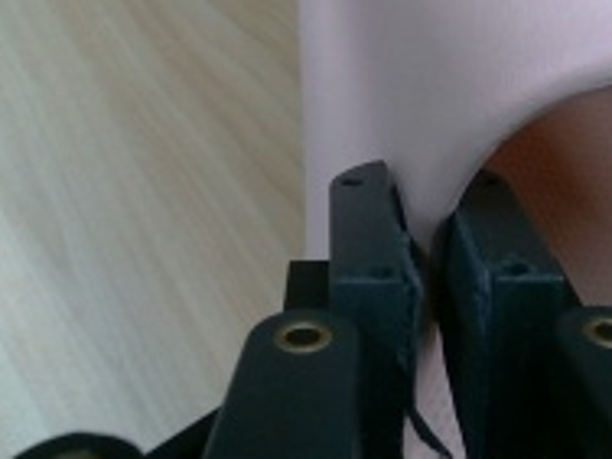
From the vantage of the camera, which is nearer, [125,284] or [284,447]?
[284,447]

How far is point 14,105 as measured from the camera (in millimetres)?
345

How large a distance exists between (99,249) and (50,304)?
32mm

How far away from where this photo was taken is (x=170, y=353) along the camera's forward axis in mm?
333

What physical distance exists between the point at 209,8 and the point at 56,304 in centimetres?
16.3

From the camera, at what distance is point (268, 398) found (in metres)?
0.06

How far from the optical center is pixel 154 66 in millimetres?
353

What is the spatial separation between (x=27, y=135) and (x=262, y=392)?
0.31m

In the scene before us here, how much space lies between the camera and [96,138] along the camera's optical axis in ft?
1.13

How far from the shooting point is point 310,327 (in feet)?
0.24

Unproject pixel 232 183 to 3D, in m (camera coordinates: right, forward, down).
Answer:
(-0.035, 0.347, -0.023)

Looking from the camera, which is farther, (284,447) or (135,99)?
(135,99)

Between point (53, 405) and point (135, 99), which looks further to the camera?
point (135, 99)

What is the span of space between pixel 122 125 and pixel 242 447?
0.31m

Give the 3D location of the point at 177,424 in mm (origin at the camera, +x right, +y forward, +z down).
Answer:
(-56, 329, 86)

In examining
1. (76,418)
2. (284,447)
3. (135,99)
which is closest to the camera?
(284,447)

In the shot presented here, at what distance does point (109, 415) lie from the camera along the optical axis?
0.33 m

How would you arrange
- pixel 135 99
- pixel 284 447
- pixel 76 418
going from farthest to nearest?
pixel 135 99, pixel 76 418, pixel 284 447

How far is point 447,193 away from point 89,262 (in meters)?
0.27

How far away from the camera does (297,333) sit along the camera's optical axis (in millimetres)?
73

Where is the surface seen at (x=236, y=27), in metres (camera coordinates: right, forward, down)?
(-0.035, 0.359, -0.104)

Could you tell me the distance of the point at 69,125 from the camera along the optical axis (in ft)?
1.13

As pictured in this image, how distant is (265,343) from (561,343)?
1.13 inches
